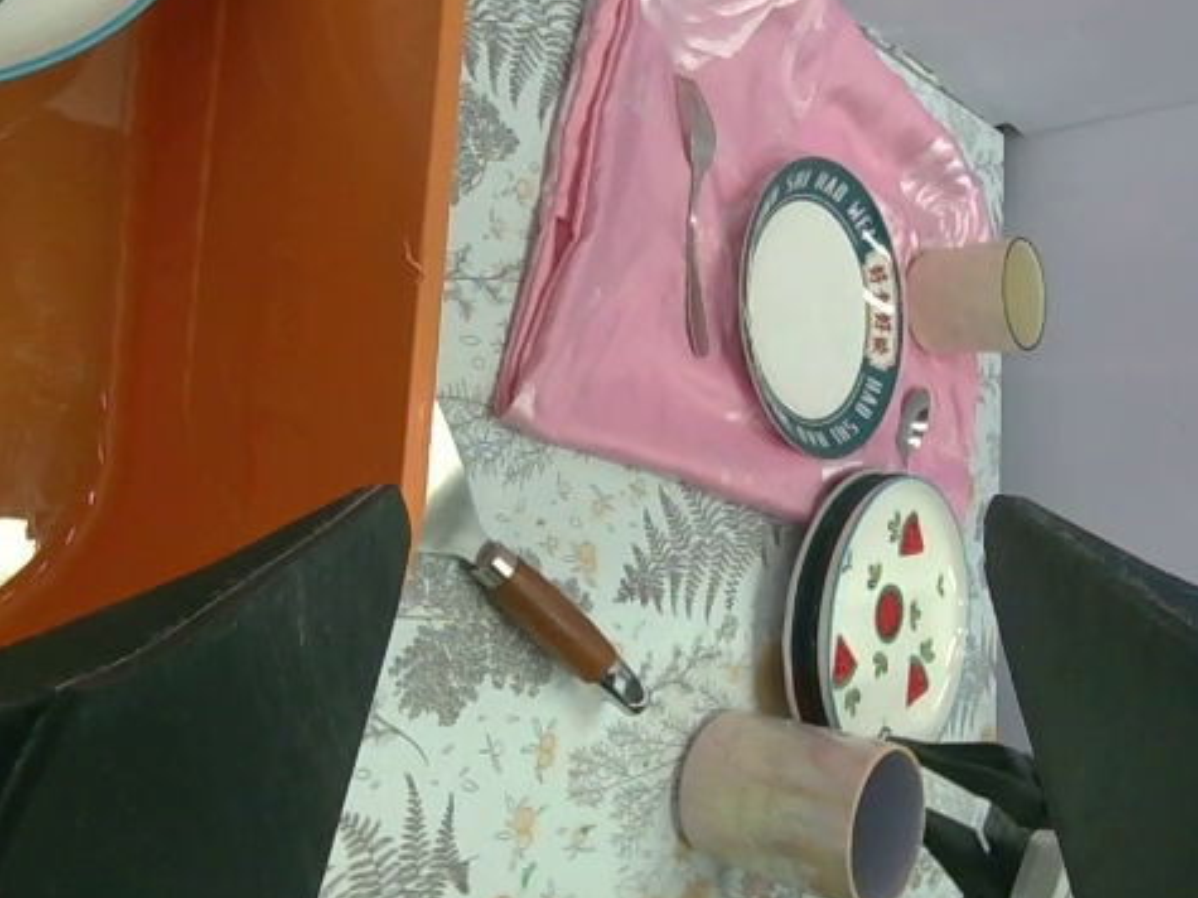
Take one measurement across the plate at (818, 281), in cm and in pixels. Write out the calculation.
Actual span ≈ 19.9 cm
Opposite edges: (822, 160), (822, 457)
Apparent span = 457 − 160 = 297 px
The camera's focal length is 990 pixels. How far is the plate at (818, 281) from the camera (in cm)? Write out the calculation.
Distance from the camera = focal length × actual span / apparent span = 990 × 19.9 / 297 = 66.3 cm
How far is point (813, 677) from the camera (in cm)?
61.1
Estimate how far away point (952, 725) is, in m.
0.85
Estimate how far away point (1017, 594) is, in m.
0.13
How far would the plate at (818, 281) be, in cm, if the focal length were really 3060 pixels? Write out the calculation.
Distance from the camera = focal length × actual span / apparent span = 3060 × 19.9 / 297 = 205.0 cm
